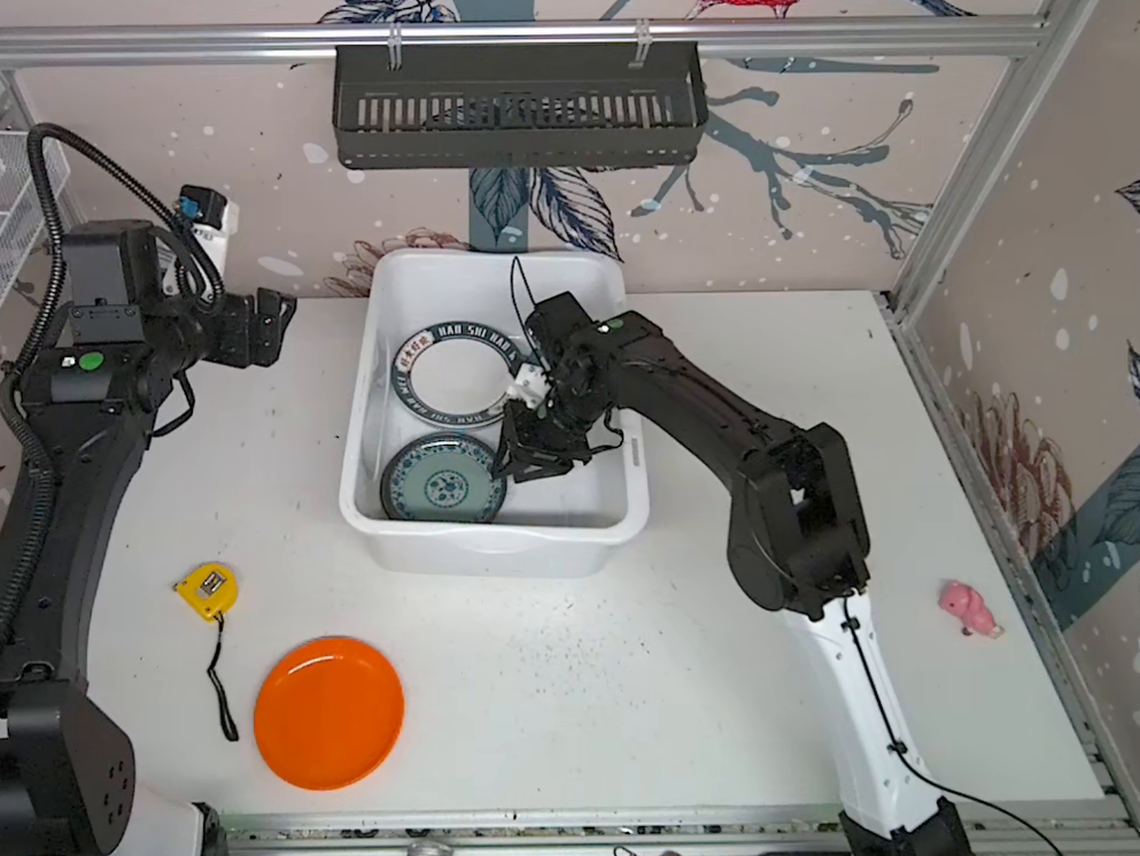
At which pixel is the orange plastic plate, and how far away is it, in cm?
(331, 711), 84.6 cm
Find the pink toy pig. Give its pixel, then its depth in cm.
(964, 603), 90.6 cm
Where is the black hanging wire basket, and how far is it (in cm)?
(541, 105), 108.2 cm
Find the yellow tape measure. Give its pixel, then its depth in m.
(212, 588), 0.925 m
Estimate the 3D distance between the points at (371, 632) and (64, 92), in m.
0.738
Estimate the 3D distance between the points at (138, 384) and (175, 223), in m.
0.165
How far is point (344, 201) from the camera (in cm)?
114.4
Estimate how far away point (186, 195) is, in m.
0.687
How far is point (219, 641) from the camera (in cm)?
90.5
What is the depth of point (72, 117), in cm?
104.1
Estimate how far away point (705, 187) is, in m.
1.140
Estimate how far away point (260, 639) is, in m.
0.905
